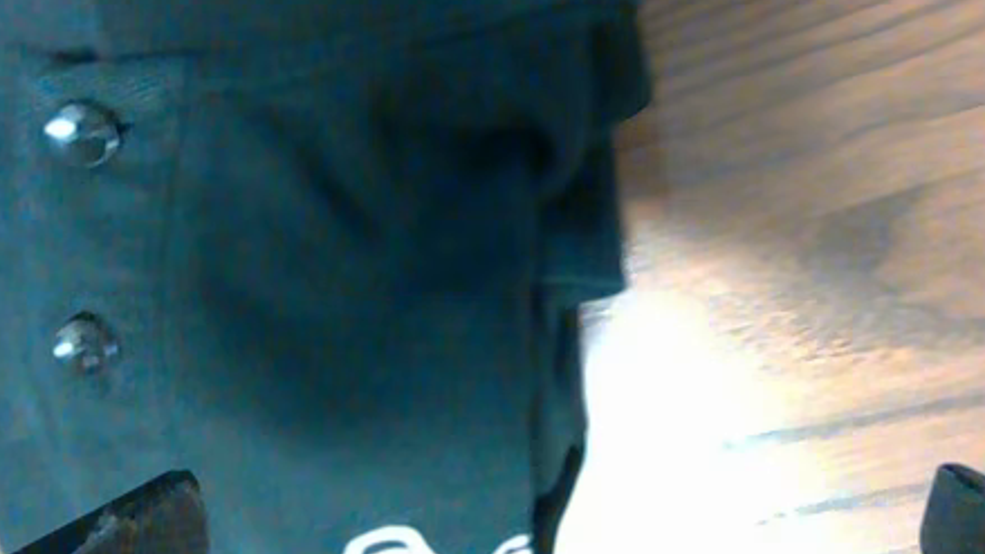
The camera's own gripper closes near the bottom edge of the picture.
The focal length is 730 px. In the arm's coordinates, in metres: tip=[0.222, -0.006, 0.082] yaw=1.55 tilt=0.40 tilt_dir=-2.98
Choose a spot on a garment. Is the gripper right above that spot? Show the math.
Garment: at (259, 250)
Where the gripper would land: (586, 386)
Gap right in the picture ≈ -0.057 m
Gap up in the picture ≈ 0.036 m
Picture right, in the arm's axes = (cos(yaw), sin(yaw)) = (cos(1.55), sin(1.55)) = (0.021, 1.000)
Picture up, in the arm's axes = (-sin(yaw), cos(yaw)) = (-1.000, 0.021)
Move = gap right · picture right + gap up · picture up = -0.057 · (0.021, 1.000) + 0.036 · (-1.000, 0.021) = (-0.037, -0.056) m
Target = tip + move = (0.222, -0.006) + (-0.037, -0.056) = (0.185, -0.062) m
Distance to move = √((-0.037)² + (-0.056)²) = 0.067 m
Lined up (within 0.02 m)? 0.067 ≥ 0.02, so no
